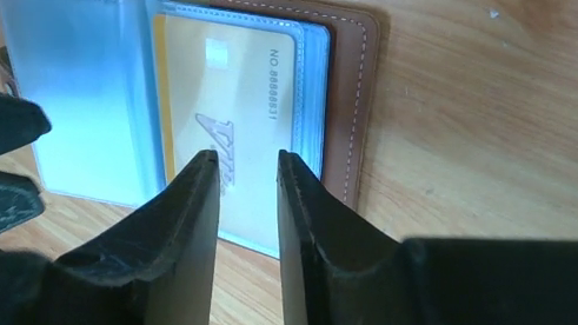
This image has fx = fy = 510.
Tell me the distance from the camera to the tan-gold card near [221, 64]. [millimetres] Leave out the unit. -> 169
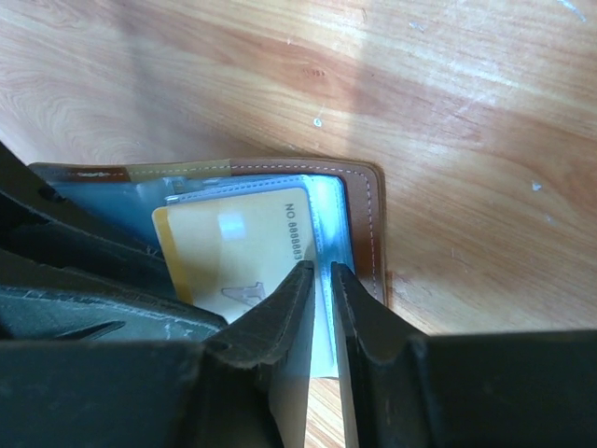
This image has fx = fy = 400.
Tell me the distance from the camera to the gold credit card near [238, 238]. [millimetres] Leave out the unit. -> 141
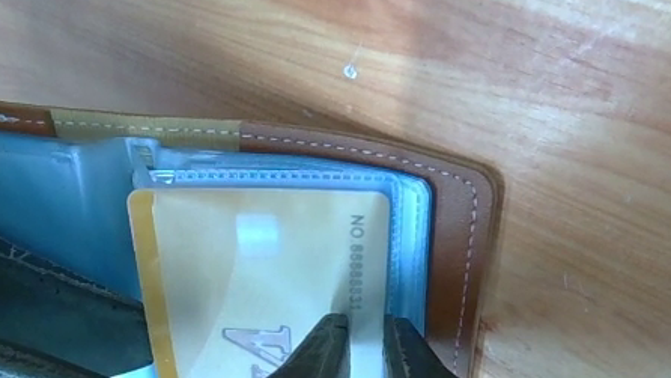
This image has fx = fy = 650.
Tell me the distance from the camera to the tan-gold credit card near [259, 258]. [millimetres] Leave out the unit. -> 139
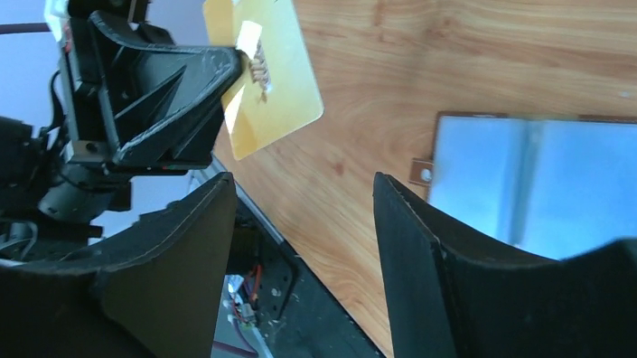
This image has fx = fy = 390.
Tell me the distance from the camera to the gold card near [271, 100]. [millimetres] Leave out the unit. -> 162
